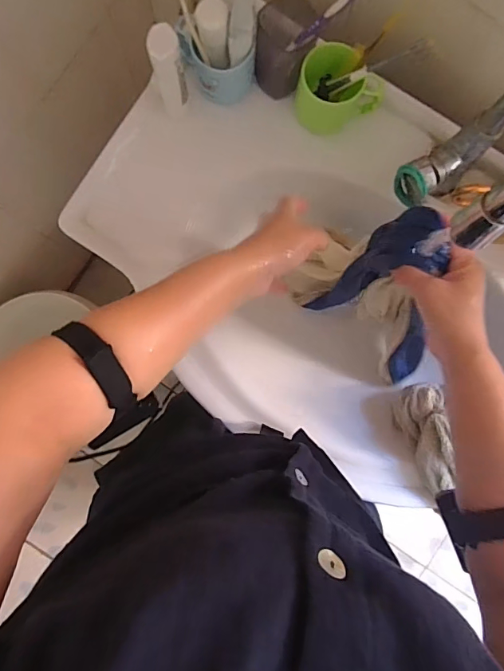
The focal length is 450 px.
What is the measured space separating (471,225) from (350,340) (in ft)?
1.382

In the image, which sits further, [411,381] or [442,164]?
[411,381]

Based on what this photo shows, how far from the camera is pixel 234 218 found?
0.660 meters

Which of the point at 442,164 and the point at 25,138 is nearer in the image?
the point at 442,164

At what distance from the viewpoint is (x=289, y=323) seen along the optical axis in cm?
71.8

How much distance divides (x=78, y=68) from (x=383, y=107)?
57.4 cm

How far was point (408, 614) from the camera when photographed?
199 mm

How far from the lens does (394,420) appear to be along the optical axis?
639 mm

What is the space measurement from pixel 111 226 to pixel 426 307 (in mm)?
427

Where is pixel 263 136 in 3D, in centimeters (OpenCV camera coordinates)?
(1.6, -28.0, 63.0)

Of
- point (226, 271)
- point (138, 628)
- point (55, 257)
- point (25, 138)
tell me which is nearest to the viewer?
point (138, 628)

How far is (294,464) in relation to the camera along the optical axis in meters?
0.376

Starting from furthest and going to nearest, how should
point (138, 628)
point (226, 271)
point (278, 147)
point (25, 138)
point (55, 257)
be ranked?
point (55, 257) → point (25, 138) → point (278, 147) → point (226, 271) → point (138, 628)

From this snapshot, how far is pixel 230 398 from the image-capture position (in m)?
0.596

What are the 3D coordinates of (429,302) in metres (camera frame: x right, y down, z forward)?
(0.163, -0.030, 0.412)

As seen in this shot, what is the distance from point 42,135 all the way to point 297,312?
595 millimetres

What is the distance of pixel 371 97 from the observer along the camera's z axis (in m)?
0.577

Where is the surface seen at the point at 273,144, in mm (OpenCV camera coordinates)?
(31, -272, 636)

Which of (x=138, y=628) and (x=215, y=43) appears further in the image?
(x=215, y=43)

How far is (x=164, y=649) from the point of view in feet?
0.522

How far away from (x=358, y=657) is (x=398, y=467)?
446 millimetres

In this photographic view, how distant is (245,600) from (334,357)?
55.4 centimetres

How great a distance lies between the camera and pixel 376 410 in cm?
65.4
